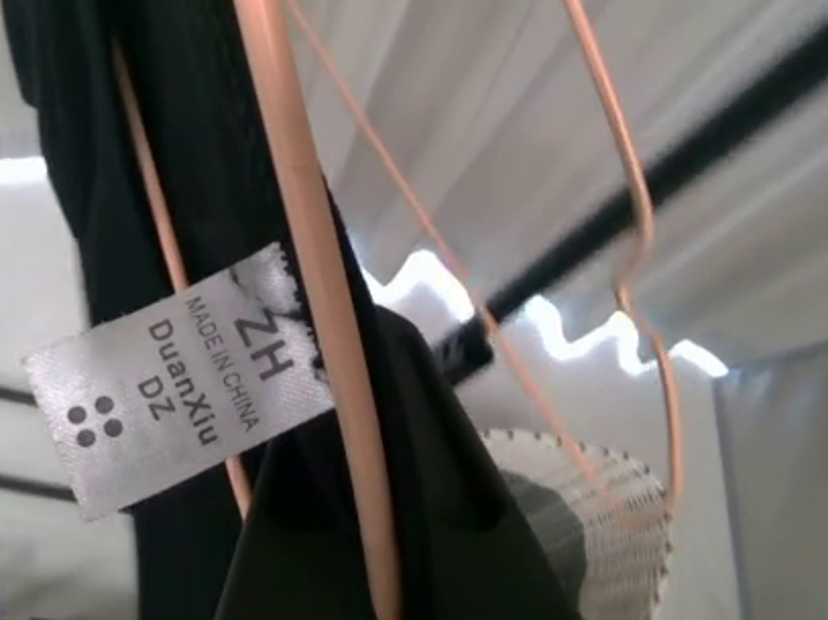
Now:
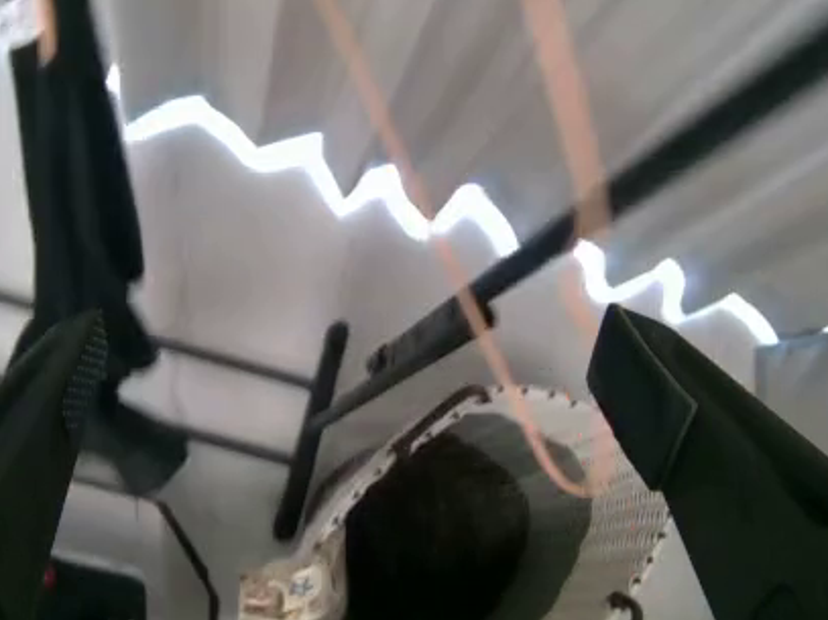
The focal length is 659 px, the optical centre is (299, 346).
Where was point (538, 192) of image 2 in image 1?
[494, 247]
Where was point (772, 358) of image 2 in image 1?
[728, 386]
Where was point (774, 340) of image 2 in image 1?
[724, 371]
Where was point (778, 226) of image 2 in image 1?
[720, 260]
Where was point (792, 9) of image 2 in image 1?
[715, 55]
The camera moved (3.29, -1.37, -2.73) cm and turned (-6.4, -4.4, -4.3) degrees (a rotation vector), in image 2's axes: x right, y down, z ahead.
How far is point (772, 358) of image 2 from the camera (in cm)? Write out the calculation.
Same point in image 1: (728, 386)
Lens distortion: too large to triangulate
Depth ≈ 139.3 cm
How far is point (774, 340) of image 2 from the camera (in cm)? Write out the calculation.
Same point in image 1: (724, 371)
Lens distortion: too large to triangulate
Depth ≈ 139.9 cm
